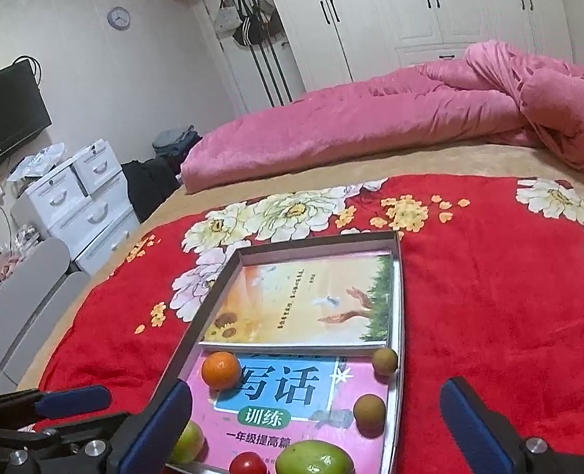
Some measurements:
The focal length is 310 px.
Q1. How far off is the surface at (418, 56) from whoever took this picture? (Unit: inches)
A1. 81.6 inches or so.

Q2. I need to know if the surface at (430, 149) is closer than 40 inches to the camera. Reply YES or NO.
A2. YES.

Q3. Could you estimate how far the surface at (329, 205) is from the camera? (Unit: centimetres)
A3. Estimated at 51.3 centimetres.

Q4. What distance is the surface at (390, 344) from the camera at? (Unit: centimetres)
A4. Around 24.5 centimetres.

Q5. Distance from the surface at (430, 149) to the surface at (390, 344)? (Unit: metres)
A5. It's about 0.542 metres.

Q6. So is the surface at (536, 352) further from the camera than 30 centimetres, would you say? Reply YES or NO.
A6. NO.

